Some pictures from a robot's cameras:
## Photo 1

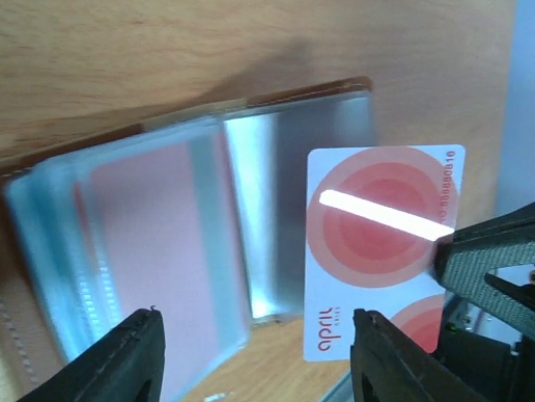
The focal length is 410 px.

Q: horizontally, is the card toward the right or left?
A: Right
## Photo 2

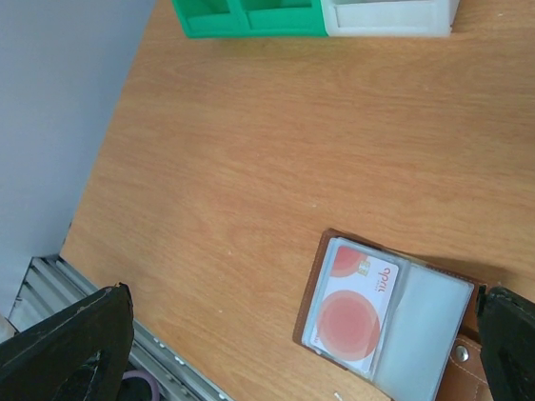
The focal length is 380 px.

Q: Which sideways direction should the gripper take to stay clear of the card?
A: Left
